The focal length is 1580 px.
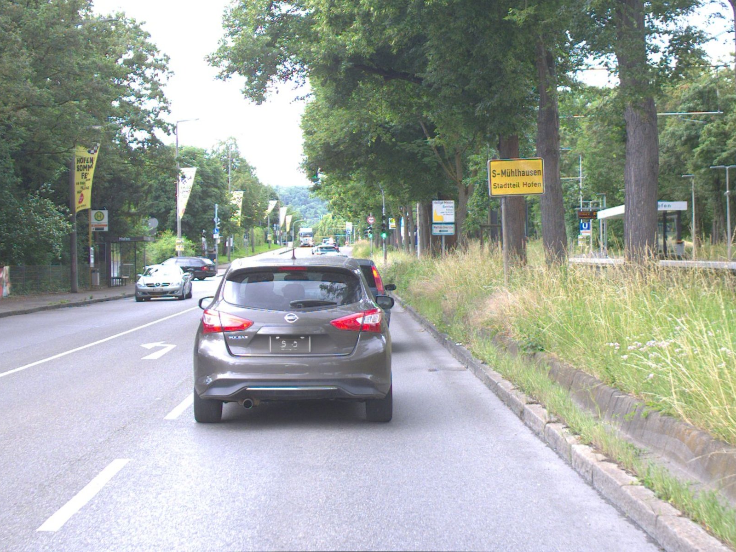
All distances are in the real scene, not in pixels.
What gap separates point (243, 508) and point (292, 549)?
1.33 metres

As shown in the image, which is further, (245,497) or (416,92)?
(416,92)

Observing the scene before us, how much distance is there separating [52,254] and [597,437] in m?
51.7

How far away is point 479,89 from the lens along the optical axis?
137 ft

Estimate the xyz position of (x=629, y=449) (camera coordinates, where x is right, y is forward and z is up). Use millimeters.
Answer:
(1697, 10257, -1119)

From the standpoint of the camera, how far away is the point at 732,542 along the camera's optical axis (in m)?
7.37

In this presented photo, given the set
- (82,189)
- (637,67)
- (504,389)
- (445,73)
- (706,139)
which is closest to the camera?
(504,389)

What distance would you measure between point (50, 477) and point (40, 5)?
158 ft

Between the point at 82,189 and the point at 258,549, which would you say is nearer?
the point at 258,549

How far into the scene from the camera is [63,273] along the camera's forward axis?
200ft

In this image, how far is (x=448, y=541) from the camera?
8446 mm

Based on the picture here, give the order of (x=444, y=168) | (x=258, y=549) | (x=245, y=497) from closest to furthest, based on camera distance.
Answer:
(x=258, y=549) → (x=245, y=497) → (x=444, y=168)

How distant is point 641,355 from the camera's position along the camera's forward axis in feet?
38.3

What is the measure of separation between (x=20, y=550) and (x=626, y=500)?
363 cm

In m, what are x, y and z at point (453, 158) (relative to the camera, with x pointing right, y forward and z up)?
(3.04, 56.03, 4.13)

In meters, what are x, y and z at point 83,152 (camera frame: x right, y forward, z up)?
(-11.06, 61.06, 4.74)

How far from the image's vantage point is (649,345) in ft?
40.3

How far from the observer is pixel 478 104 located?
3698 centimetres

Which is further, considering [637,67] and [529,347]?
[637,67]

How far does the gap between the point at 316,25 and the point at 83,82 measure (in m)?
22.0

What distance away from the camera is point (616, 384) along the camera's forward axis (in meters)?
13.3

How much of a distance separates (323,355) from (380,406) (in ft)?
2.67

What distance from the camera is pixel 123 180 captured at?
78020 mm
